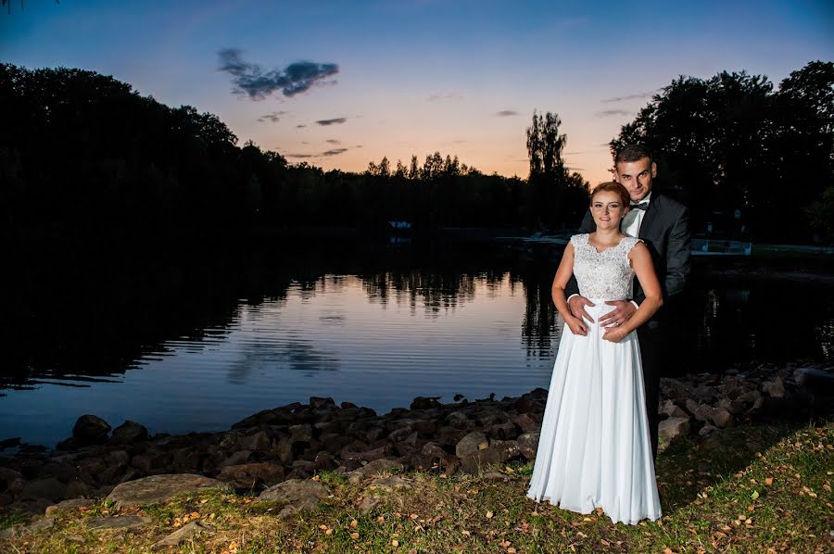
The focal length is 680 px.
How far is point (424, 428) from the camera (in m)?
9.34
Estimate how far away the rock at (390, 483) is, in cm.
603.7
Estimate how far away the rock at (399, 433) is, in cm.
899.2
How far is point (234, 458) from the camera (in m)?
8.11
